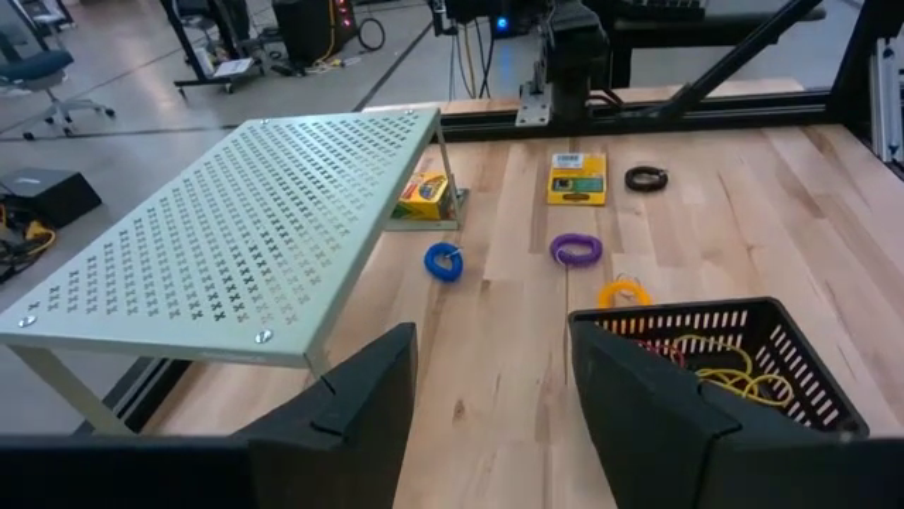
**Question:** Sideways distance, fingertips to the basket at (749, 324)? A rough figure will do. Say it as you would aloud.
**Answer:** right: twenty-two centimetres

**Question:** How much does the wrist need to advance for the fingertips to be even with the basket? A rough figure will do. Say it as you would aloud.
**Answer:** twenty-two centimetres

